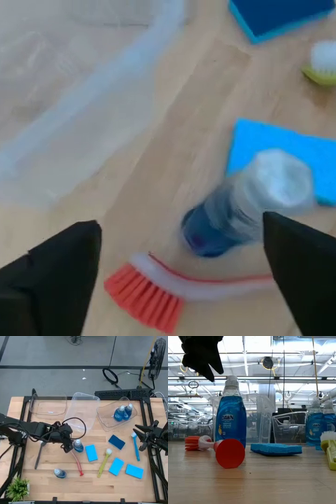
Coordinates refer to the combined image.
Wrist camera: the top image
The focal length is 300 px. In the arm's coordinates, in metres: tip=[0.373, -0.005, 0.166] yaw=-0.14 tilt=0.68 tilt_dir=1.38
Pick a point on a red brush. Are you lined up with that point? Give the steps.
Red brush: at (144, 294)
Going straight down, the gripper lands at: (155, 254)
Offset right in the picture: about -0.011 m
Offset up in the picture: about -0.033 m
Picture right, in the arm's axes = (cos(yaw), sin(yaw)) = (cos(-0.14), sin(-0.14)) = (0.990, -0.140)
Picture up, in the arm's axes = (-sin(yaw), cos(yaw)) = (0.140, 0.990)
Move = offset right * picture right + offset up * picture up = -0.011 * (0.990, -0.140) + (-0.033) * (0.140, 0.990) = (-0.016, -0.031) m
New position = tip + move = (0.373, -0.005) + (-0.016, -0.031) = (0.357, -0.036) m
Distance to move = sqrt((-0.016)^2 + (-0.031)^2) = 0.035 m
Lined up (within 0.02 m)? 0.035 >= 0.02, so no
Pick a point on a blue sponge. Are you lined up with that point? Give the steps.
Blue sponge: at (324, 166)
Going straight down, the gripper lands at: (155, 254)
Offset right in the picture: about 0.156 m
Offset up in the picture: about 0.076 m
Picture right, in the arm's axes = (cos(yaw), sin(yaw)) = (cos(-0.14), sin(-0.14)) = (0.990, -0.140)
Picture up, in the arm's axes = (-sin(yaw), cos(yaw)) = (0.140, 0.990)
Move = offset right * picture right + offset up * picture up = 0.156 * (0.990, -0.140) + 0.076 * (0.140, 0.990) = (0.165, 0.053) m
New position = tip + move = (0.373, -0.005) + (0.165, 0.053) = (0.538, 0.048) m
Distance to move = sqrt(0.165^2 + 0.053^2) = 0.173 m
Lined up (within 0.02 m)? 0.173 >= 0.02, so no
